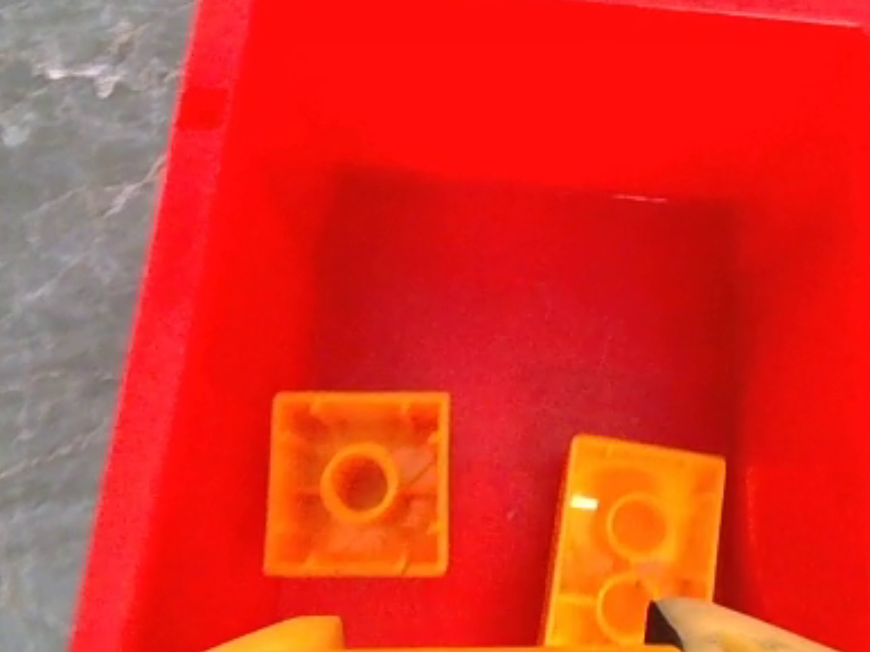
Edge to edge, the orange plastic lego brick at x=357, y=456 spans 3.2 cm.
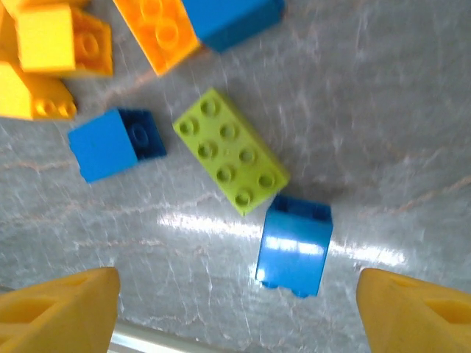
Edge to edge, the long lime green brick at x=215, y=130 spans 3.3 cm.
